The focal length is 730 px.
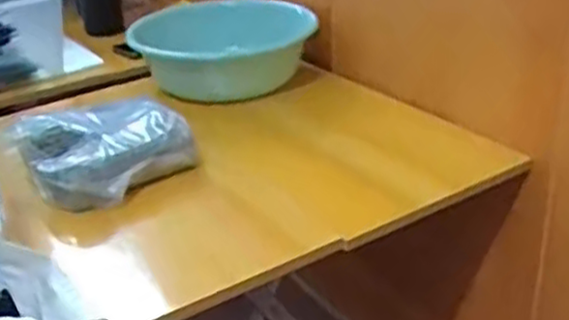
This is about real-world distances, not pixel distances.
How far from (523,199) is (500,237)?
0.08 meters

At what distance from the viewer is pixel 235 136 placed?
1.07m

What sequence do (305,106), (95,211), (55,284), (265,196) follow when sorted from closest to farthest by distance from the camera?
(55,284) → (95,211) → (265,196) → (305,106)

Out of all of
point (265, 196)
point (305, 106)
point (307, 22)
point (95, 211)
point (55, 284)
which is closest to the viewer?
point (55, 284)

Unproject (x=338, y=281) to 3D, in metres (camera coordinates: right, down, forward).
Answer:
(0.078, 0.177, 1.061)

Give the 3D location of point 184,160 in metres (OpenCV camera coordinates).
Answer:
(-0.135, 0.000, 0.976)

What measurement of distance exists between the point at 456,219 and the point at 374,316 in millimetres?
206

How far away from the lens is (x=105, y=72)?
138.6 cm

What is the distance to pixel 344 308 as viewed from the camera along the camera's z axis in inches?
43.53

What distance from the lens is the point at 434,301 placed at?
115.2cm

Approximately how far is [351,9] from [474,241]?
46.4 cm

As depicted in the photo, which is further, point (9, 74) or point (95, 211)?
point (9, 74)

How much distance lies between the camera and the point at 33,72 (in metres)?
1.29

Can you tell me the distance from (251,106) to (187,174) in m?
0.22

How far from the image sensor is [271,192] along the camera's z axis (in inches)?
39.51

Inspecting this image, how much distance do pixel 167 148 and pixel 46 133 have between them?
0.16 m

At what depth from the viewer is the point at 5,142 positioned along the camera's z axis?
3.192 feet

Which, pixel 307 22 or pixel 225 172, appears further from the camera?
pixel 307 22

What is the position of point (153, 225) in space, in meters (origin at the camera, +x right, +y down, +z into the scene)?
(-0.163, 0.082, 0.899)

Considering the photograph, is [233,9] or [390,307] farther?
[233,9]

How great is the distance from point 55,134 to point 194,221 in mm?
214

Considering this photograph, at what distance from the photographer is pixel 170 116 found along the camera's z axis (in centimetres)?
100.6

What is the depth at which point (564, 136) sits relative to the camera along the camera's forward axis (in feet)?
2.96
